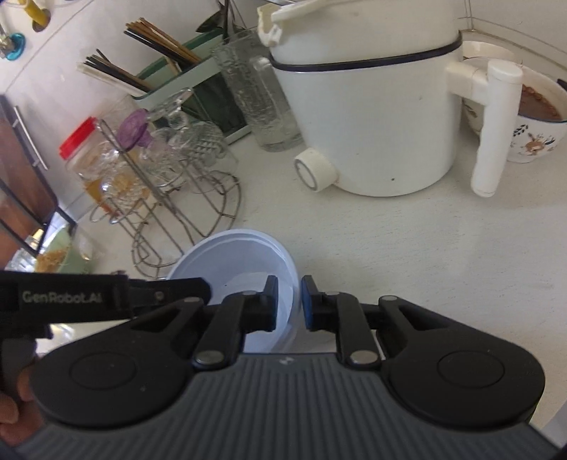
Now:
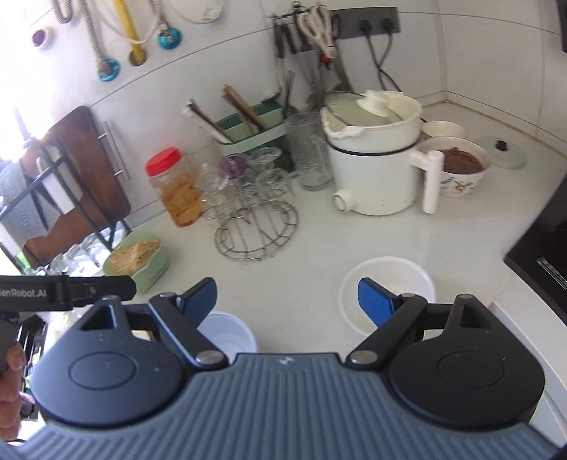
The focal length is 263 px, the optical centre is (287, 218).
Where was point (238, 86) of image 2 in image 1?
[163, 17]
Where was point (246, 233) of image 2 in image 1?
[173, 230]
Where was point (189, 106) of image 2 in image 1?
[88, 59]
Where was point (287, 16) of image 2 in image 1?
out of view
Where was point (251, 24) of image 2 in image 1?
out of view
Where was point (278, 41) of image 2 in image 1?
out of view
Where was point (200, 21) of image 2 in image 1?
out of view
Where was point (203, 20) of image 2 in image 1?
out of view
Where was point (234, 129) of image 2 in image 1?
[156, 75]
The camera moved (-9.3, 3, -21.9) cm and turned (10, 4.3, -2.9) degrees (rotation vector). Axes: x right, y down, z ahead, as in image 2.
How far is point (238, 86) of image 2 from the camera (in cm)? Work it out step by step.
Same point in image 1: (163, 17)
Lens distortion: too large to triangulate
Estimated depth ≈ 56.1 cm
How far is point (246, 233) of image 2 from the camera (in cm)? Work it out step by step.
Same point in image 1: (173, 230)
Lens distortion: too large to triangulate
Estimated depth ≈ 51.0 cm
